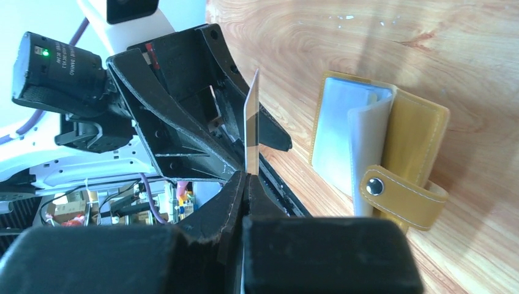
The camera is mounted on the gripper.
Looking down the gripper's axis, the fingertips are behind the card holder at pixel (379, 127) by 0.043 m.
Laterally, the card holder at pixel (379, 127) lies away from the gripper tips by 0.089 m right.
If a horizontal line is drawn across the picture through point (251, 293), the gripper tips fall above it.
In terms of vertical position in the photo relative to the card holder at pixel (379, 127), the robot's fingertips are further down.
